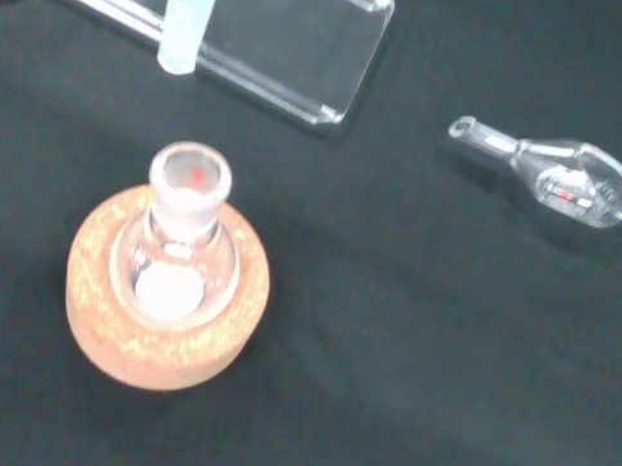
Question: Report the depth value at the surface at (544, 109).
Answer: 17.9 inches

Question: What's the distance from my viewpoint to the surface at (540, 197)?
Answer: 16.6 inches

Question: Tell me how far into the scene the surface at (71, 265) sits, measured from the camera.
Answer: 11.8 inches

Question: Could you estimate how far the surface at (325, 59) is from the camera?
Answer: 16.6 inches

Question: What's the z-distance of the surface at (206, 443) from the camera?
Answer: 12.3 inches

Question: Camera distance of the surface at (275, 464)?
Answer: 12.5 inches

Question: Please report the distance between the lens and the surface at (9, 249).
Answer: 12.7 inches

